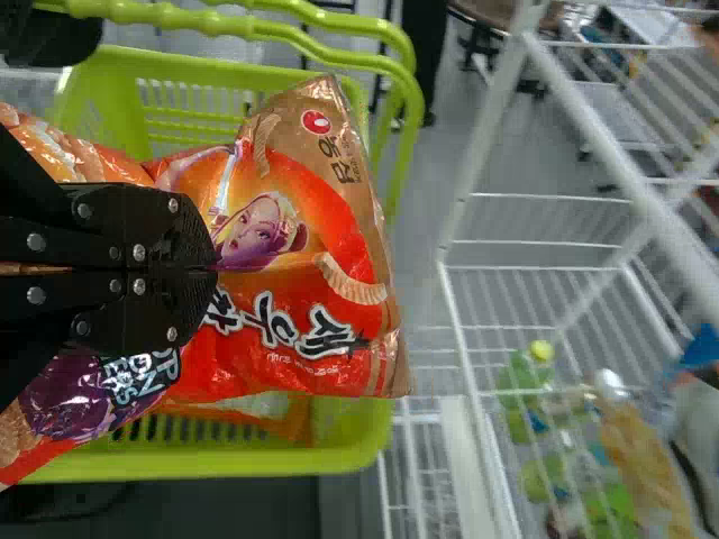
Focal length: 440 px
Point x=638, y=425 is at a depth of 38.4 cm.
Point x=123, y=286 sits 12.4 cm from the camera.
The straight-line distance between point x=94, y=263 and point x=543, y=419 is 66.0 cm.
Given point x=543, y=419 and point x=116, y=295, the farther one from the lens is point x=543, y=419.
The camera sees point x=110, y=298 at a depth of 12.0 cm.
